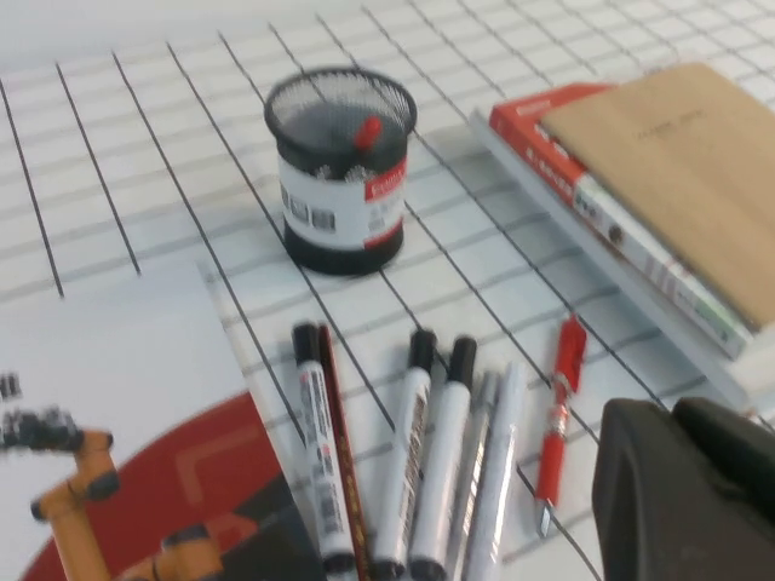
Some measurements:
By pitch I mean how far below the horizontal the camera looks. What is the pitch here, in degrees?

47°

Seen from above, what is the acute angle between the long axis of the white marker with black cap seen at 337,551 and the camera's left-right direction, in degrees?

79°

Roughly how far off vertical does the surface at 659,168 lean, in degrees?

86°

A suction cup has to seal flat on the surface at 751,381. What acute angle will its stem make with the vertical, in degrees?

12°

